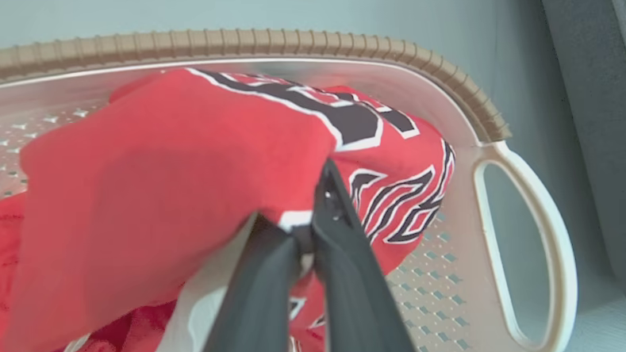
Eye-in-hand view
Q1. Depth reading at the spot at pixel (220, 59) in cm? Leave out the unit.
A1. 16.8

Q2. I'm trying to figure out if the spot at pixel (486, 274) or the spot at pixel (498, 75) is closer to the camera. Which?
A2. spot at pixel (486, 274)

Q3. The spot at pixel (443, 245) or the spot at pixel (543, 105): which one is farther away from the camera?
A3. spot at pixel (543, 105)

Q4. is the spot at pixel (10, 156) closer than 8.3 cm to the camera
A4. nope

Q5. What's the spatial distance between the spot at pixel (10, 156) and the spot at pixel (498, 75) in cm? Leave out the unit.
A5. 44.4

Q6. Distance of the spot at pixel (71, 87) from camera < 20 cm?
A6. yep

